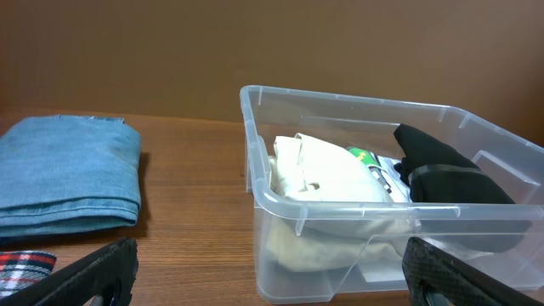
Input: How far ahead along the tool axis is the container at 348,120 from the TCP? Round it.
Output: 14in from the fingertips.
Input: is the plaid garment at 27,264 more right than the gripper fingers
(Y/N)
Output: N
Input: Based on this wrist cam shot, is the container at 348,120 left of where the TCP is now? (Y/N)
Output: N
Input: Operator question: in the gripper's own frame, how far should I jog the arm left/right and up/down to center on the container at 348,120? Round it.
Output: The alignment correction needed for the container at 348,120 in the gripper's frame is 5in to the right and 3in down.
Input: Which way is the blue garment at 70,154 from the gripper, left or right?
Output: For the blue garment at 70,154, it's left.
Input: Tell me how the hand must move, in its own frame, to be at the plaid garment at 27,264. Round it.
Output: Move the gripper 7in to the left, 4in down and 3in forward.
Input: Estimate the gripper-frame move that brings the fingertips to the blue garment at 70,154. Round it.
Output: Measured from the fingertips in gripper coordinates, the blue garment at 70,154 lies 10in to the left, 3in down and 9in forward.
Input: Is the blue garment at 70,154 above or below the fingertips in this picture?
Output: The blue garment at 70,154 appears above the fingertips in the picture.
